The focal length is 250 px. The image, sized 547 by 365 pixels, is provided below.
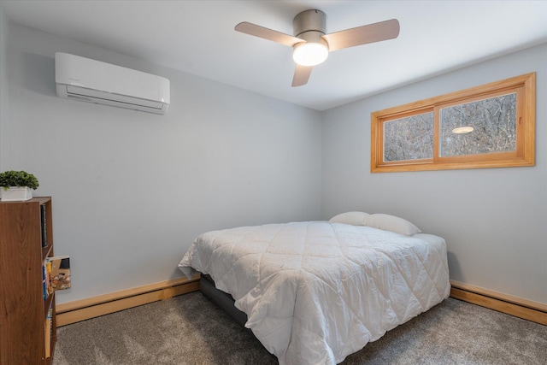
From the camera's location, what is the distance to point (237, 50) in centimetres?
229

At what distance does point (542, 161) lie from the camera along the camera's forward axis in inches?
84.2

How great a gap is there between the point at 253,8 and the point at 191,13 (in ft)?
1.52

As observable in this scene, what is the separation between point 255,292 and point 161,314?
1.25 meters

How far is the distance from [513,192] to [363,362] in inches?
80.8

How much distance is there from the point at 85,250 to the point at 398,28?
9.71 ft

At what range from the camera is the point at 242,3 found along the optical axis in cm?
171

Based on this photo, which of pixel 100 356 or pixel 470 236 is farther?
pixel 470 236

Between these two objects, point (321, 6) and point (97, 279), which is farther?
point (97, 279)

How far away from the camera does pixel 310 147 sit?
400cm

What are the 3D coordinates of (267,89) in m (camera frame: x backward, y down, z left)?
(-3.22, -1.20, 0.08)

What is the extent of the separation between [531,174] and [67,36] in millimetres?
4174

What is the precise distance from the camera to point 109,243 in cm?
231

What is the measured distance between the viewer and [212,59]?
2473mm

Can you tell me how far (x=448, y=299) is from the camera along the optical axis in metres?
2.53

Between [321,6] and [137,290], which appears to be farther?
[137,290]

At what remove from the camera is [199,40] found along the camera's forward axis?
2156 mm

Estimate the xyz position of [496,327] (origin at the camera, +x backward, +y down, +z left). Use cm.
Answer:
(-201, 117, -179)

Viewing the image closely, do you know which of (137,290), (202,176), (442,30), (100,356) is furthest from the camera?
(202,176)

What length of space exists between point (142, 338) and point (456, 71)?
383cm

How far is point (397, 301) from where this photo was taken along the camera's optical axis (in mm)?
1820

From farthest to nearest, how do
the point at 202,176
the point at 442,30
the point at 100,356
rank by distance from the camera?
1. the point at 202,176
2. the point at 442,30
3. the point at 100,356

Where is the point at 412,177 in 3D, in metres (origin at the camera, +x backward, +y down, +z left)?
(-3.01, -0.06, -1.67)
